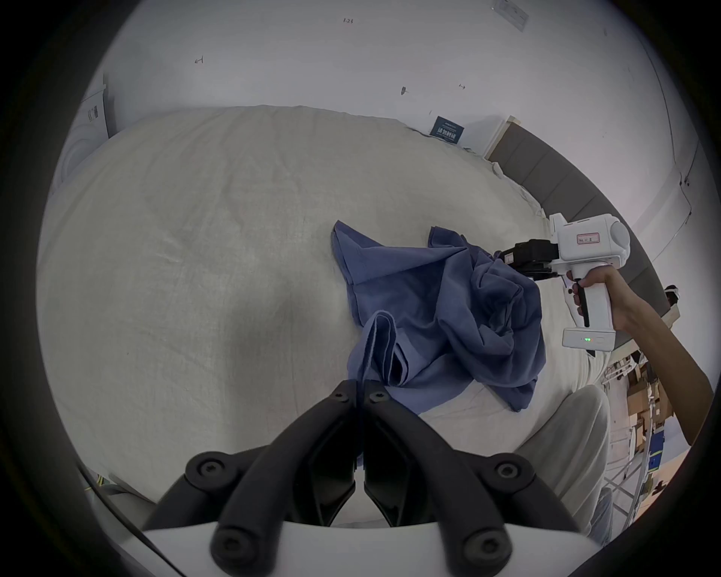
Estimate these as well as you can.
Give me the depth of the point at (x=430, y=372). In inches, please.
approximately 8.0 inches
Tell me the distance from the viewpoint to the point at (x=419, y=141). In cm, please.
approximately 67.1 centimetres
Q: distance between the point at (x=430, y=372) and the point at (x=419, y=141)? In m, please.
approximately 0.820 metres
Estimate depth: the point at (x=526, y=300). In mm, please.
approximately 204 millimetres
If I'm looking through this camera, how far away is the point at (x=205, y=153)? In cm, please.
approximately 30.8 centimetres
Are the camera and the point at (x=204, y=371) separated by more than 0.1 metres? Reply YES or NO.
YES
